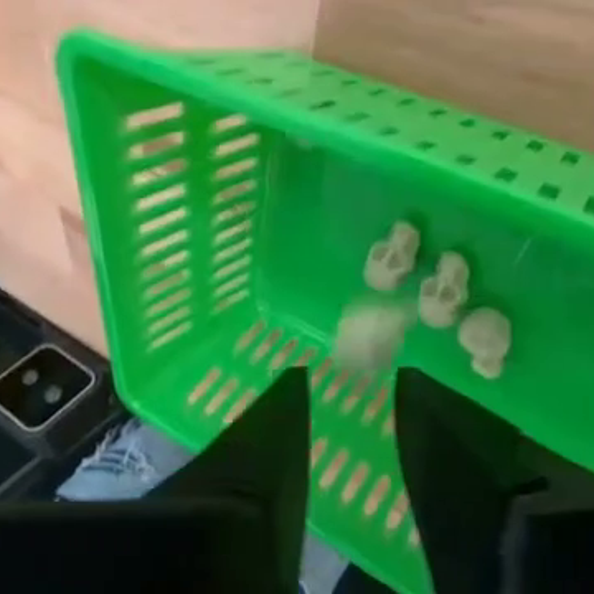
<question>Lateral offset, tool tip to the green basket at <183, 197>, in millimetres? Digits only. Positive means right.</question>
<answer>-43</answer>
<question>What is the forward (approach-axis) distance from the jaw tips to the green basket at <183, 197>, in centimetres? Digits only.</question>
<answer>4.4</answer>
